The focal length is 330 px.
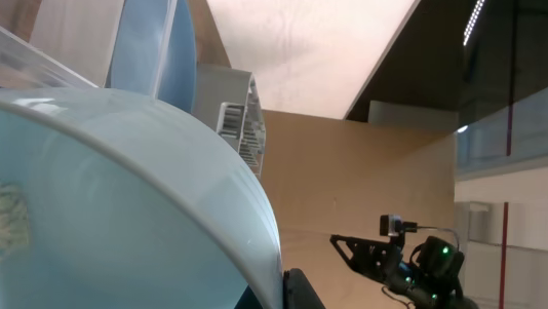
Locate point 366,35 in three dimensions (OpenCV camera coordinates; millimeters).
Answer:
(190, -244, 691)

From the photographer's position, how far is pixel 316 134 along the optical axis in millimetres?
1221

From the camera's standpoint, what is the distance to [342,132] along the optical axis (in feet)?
4.01

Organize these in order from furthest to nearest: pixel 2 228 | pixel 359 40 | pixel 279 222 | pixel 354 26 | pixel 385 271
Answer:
pixel 279 222, pixel 359 40, pixel 354 26, pixel 385 271, pixel 2 228

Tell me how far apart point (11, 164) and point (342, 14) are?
0.63 meters

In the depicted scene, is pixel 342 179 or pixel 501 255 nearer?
pixel 342 179

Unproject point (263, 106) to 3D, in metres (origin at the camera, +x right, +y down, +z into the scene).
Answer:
(-0.039, -0.174, 1.224)

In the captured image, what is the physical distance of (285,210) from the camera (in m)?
1.18

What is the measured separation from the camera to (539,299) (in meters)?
2.82

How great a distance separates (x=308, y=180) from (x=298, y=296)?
44.58 inches

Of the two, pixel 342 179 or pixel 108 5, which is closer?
pixel 108 5

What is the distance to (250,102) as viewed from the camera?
776 mm

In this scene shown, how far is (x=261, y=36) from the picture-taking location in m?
0.74

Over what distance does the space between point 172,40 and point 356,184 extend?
0.92m

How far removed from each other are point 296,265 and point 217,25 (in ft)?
2.66

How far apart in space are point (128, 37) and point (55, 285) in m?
0.29

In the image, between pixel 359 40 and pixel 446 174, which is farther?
pixel 446 174

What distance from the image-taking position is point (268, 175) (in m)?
1.20

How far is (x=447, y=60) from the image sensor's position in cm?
80.2

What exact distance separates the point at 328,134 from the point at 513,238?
2.67m

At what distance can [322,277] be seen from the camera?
113.3 cm

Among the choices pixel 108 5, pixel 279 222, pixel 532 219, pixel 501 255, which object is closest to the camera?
pixel 108 5

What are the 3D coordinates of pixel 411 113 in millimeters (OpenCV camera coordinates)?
(512, -153, 1247)
